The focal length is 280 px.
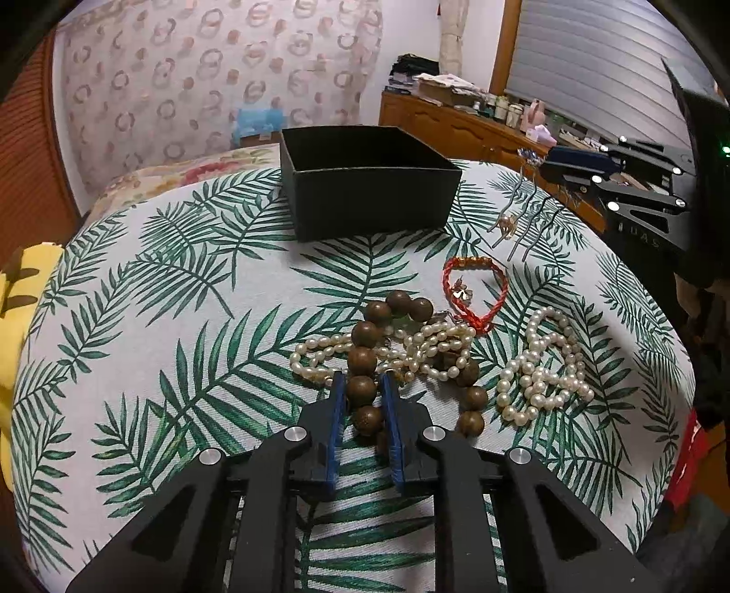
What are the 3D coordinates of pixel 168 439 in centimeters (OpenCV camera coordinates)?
(-9.4, 6.1, 9.9)

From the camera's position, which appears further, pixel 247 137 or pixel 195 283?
pixel 247 137

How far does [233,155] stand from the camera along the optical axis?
102.6 centimetres

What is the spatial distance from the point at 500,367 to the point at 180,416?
17.3cm

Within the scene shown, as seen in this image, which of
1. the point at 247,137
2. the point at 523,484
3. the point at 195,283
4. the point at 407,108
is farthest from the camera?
the point at 407,108

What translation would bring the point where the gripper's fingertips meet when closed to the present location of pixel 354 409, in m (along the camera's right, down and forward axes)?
(-0.004, 0.010, -0.010)

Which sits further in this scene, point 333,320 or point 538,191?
point 538,191

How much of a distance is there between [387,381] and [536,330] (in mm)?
121

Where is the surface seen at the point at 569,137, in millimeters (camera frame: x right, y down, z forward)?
(1194, -1015, 1072)

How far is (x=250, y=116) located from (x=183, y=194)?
1836mm

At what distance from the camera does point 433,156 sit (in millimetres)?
217

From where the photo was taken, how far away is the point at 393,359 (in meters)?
0.13

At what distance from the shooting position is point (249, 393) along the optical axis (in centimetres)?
12.2

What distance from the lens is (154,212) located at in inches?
8.52

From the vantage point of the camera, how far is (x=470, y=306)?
17.5cm

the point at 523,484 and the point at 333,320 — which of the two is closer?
the point at 523,484

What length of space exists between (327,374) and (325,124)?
7.188ft

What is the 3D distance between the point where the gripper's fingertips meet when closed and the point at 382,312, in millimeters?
37

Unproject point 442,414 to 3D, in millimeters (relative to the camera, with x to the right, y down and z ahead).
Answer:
(38, 50, 126)

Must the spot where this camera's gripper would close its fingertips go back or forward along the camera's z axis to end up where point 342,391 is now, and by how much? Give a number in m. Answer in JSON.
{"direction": "back", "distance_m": 0.024}

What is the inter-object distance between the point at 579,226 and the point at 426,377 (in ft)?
1.18

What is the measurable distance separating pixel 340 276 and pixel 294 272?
31mm

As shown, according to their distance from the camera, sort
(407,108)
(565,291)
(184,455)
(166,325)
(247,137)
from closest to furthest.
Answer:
1. (184,455)
2. (166,325)
3. (565,291)
4. (247,137)
5. (407,108)

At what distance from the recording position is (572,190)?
0.14 metres

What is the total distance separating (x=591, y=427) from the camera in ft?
0.40

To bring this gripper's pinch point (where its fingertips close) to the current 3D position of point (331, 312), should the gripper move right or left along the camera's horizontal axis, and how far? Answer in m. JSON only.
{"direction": "left", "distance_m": 0.019}

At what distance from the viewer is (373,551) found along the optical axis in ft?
0.27
